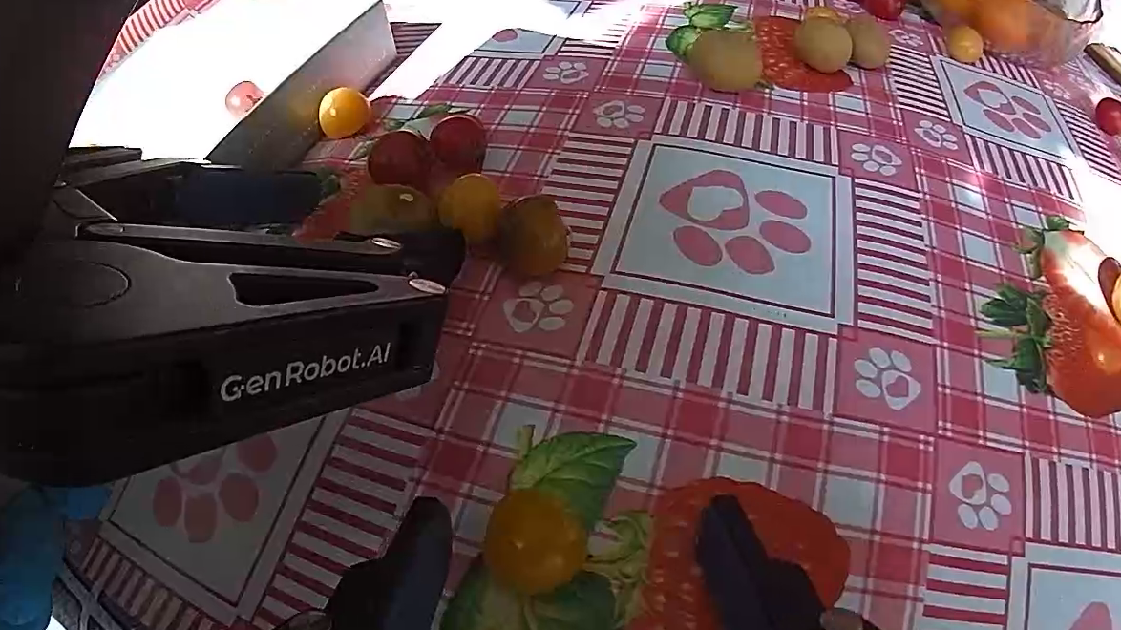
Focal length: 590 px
Measuring distance in pixels from the image's bottom edge, which of the orange-yellow fruit seen at (346, 110) or the yellow cherry tomato seen at (537, 540) is closer?
Answer: the yellow cherry tomato
If a tape measure were stretched from the orange-yellow fruit seen at (346, 110) to the brown-yellow fruit seen at (722, 58), which way would it unroll in the image, left or right?
Answer: right
Sweeping the yellow cherry tomato seen at (537, 540) away from the orange-yellow fruit seen at (346, 110) means moving it which way in the image, right or left?
Answer: right
After exchanging the positions of the brown-yellow fruit seen at (722, 58) and the yellow cherry tomato seen at (537, 540), would the camera see the yellow cherry tomato seen at (537, 540) as the nearer of the two?
Answer: no
Does a tool sliding straight from the brown-yellow fruit seen at (722, 58) to the yellow cherry tomato seen at (537, 540) move toward the image's left edge?
Answer: yes
Applying a synthetic depth-of-field filter focused right near the lens, which would lose less detail, the brown-yellow fruit seen at (722, 58) or the yellow cherry tomato seen at (537, 540)?
Answer: the yellow cherry tomato
